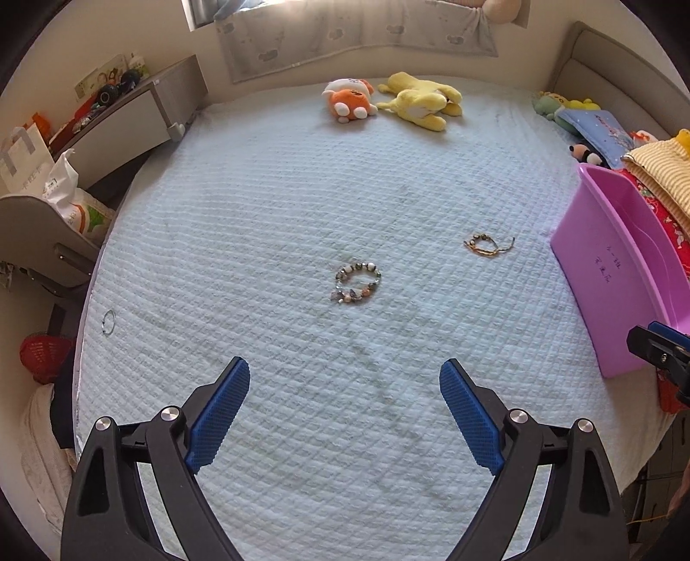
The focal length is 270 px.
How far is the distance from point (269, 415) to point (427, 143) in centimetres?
64.2

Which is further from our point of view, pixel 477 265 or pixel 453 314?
pixel 477 265

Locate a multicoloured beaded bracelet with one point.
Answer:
[358, 283]

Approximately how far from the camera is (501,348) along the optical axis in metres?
0.321

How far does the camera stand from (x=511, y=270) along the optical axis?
38.0 cm

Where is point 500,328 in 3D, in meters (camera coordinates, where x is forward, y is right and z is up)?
(0.335, 0.225, -0.057)

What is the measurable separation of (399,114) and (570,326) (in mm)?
642

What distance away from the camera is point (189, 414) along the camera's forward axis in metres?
0.071

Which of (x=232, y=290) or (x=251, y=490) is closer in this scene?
(x=251, y=490)

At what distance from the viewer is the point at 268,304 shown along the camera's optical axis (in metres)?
0.372

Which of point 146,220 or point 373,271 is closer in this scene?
point 373,271

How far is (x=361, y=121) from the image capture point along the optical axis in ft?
1.985

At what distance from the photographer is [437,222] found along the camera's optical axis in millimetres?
433

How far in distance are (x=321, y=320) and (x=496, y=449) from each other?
0.307 metres

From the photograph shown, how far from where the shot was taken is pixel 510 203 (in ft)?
1.491

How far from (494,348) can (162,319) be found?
1.694ft

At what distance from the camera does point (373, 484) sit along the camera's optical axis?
251 mm

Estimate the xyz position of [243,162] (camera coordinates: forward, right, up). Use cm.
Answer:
(54.3, -24.1, 30.0)
